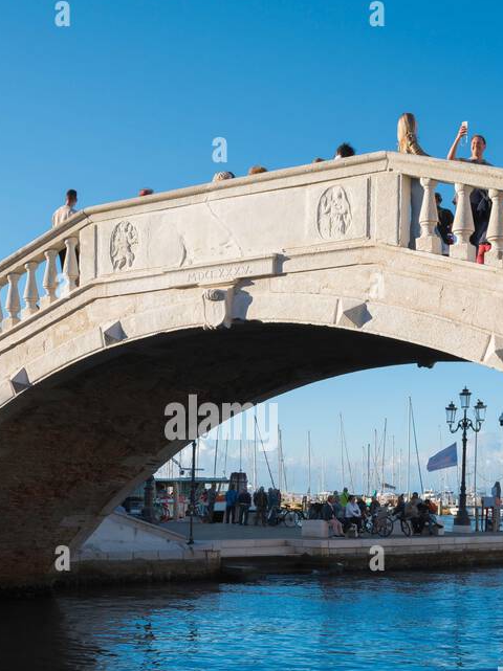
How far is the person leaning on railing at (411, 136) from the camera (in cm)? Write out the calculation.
Opposite edges: (411, 113), (412, 154)
Real size: about 33.5 cm
Apparent size = sqrt((412 - 411)^2 + (154 - 113)^2) = 41 px
Focal length: about 1140 px
Distance from the camera = focal length * real size / apparent size = 1140 * 33.5 / 41 = 931.5 cm
